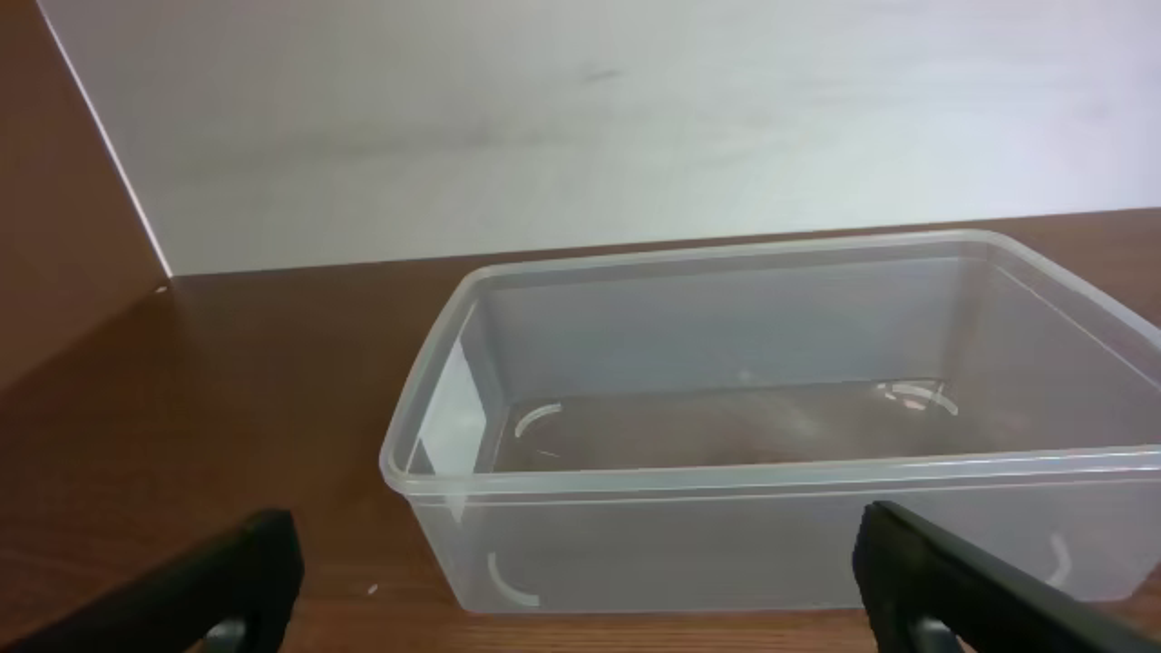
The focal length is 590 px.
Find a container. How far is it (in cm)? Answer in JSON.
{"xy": [672, 405], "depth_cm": 39.5}
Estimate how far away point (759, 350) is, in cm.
38.1
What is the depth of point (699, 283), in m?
0.360
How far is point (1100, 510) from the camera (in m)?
0.210
